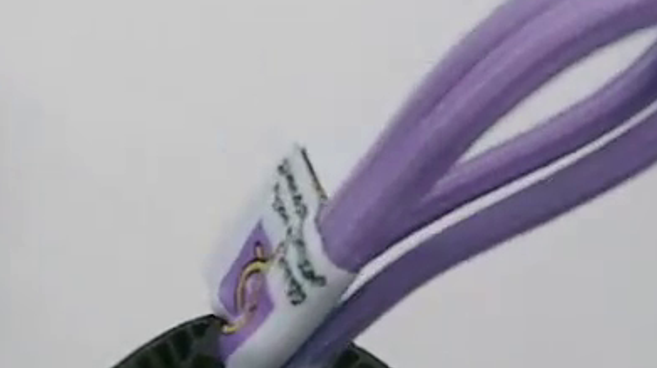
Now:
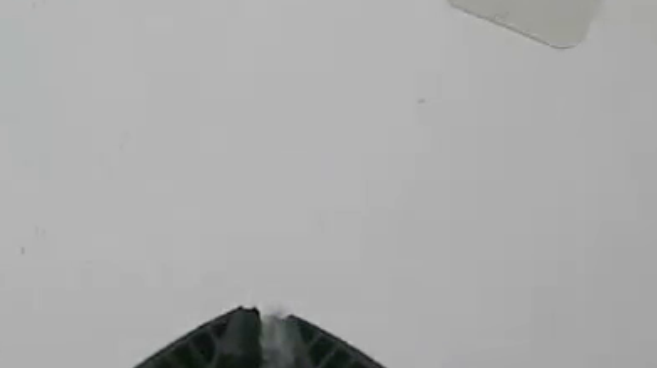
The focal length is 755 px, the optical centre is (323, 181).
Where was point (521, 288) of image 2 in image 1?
out of view
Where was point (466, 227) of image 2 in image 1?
out of view
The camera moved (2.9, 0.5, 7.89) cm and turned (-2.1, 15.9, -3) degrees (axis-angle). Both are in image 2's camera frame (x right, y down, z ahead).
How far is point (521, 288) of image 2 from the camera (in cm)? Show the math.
Same point in image 1: out of view, so can't triangulate
Estimated depth ≈ 32.4 cm
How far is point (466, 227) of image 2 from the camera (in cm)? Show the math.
Same point in image 1: out of view, so can't triangulate
Estimated depth ≈ 32.1 cm
